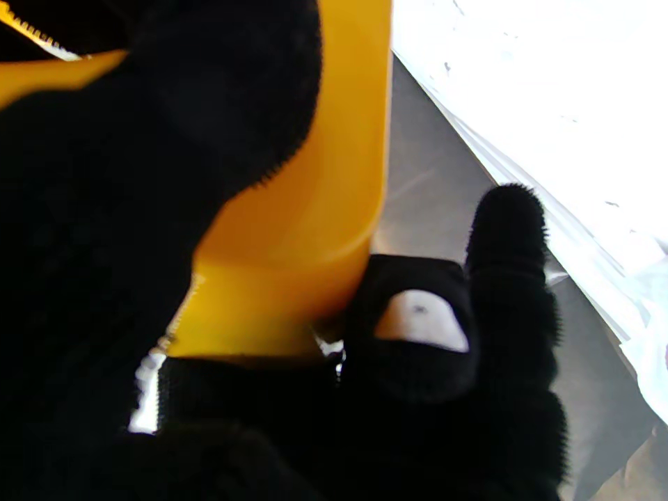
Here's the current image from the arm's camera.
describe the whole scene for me Dark, fuzzy-edged shapes, some of them finger-like, fill the left and bottom of the view, next to a smooth yellow-orange object. Behind them is a plain grey surface, with bright, crinkled white sheeting at the upper right. Some of the view is blurry, and the white area is overexposed.
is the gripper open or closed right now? Can't tell for sure
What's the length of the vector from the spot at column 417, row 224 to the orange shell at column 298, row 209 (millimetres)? about 435 millimeters
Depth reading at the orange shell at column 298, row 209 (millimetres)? about 78 millimeters
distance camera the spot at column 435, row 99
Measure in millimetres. about 473 millimeters
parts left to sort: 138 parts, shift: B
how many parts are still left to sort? There are 138 parts left to sort.
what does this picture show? A close-up of dark, ridged, finger-like parts around a smooth yellow-orange object, with a grey surface and white sheeting behind.
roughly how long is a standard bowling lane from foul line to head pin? About 18 metres (60 feet)
